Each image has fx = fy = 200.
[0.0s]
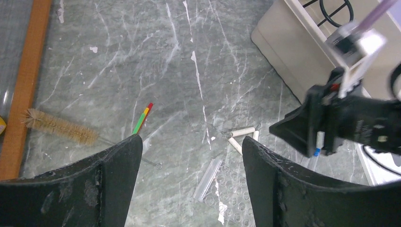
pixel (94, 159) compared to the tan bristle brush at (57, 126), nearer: Pixel (94, 159)
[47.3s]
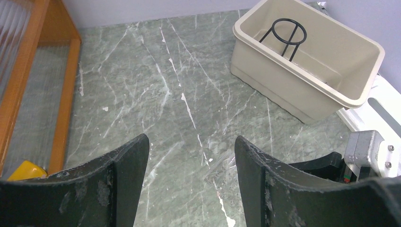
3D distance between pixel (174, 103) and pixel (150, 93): 0.06 meters
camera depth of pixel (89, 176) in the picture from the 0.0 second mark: 0.08 meters
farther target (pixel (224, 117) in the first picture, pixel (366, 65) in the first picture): Pixel (224, 117) in the first picture
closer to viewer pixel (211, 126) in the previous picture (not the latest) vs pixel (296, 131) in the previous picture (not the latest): Pixel (296, 131) in the previous picture (not the latest)
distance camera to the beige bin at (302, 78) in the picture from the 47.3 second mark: 0.38 meters
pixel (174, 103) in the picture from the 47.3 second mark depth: 0.48 meters
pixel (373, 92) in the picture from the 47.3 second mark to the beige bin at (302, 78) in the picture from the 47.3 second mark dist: 0.34 meters
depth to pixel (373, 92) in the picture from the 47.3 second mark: 0.56 meters
